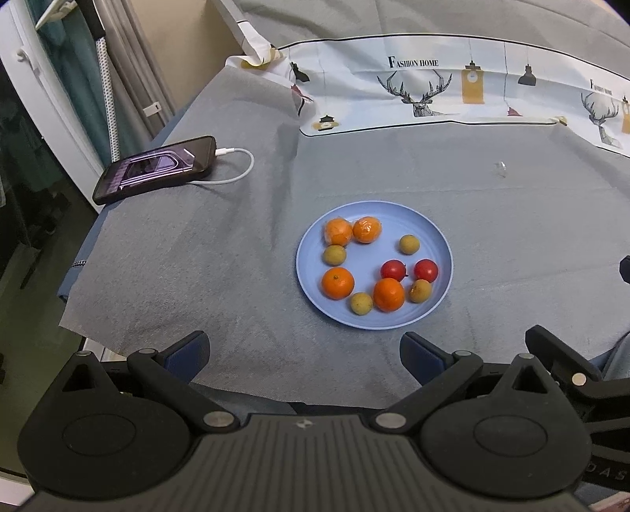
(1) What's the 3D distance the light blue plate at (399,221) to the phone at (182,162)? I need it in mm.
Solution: 295 millimeters
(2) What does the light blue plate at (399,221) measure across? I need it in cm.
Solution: 19.9 centimeters
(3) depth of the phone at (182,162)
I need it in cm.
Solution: 29.8 centimeters
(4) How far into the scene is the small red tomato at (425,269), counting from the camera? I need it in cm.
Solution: 33.4 centimeters
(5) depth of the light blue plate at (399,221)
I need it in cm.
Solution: 39.9 centimeters
